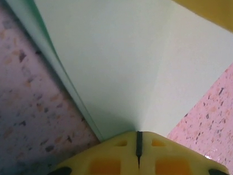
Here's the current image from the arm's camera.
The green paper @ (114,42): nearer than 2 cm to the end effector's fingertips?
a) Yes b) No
b)

